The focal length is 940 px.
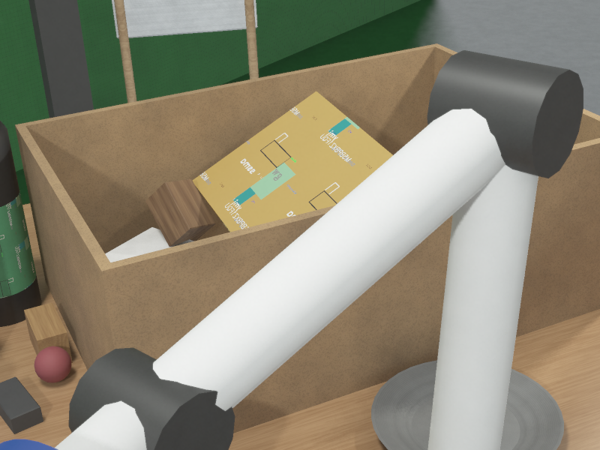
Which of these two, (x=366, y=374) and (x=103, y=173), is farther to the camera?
(x=103, y=173)

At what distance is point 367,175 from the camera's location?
1.064 metres

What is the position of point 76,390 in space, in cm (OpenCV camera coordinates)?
(-10.3, 7.6, 43.2)

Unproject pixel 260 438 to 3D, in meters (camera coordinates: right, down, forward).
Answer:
(-0.039, 0.213, 0.938)

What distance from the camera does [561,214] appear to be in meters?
1.025

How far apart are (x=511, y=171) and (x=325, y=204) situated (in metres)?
0.616

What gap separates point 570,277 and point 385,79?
0.410 metres

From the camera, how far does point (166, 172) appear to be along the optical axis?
4.044 ft

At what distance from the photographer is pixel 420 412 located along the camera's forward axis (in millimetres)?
957

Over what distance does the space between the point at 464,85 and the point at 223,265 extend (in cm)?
45.0

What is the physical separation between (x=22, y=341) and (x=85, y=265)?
277 millimetres

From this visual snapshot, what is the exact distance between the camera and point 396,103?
1.347 m

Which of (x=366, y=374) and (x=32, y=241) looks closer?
(x=366, y=374)

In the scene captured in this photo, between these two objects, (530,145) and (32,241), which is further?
(32,241)

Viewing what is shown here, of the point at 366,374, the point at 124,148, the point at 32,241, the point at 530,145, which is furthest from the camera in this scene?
the point at 32,241

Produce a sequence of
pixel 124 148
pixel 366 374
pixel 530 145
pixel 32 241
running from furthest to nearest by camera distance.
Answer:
1. pixel 32 241
2. pixel 124 148
3. pixel 366 374
4. pixel 530 145

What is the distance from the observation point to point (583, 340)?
1063 mm

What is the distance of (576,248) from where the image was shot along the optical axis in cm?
105.8

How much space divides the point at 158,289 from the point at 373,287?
9.04 inches

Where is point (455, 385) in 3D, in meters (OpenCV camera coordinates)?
(0.083, 0.085, 0.500)

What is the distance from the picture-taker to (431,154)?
438 mm

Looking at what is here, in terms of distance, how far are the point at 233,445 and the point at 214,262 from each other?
0.201m

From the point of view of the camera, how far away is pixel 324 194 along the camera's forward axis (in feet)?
3.526
